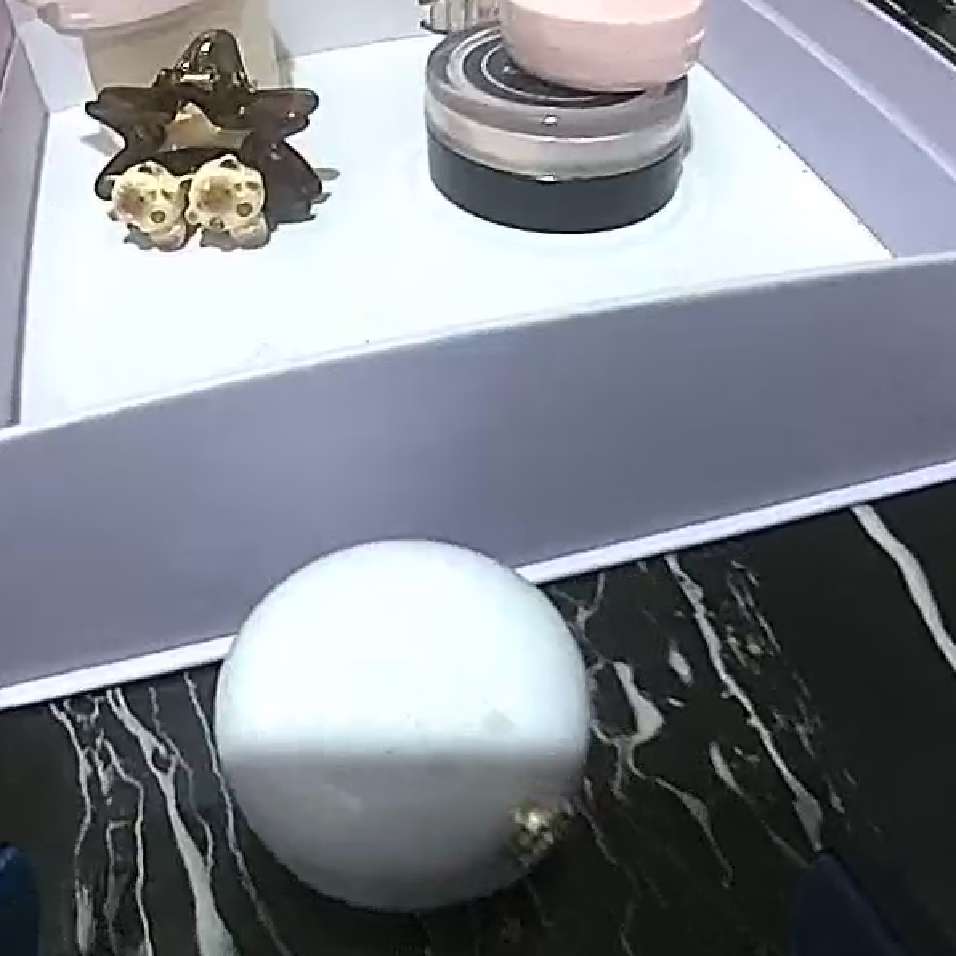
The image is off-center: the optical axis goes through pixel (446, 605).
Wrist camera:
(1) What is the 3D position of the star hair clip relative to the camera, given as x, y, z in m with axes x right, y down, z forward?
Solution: (-0.052, -0.098, 0.219)
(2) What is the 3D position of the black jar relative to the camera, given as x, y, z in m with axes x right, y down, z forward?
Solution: (0.032, -0.094, 0.212)
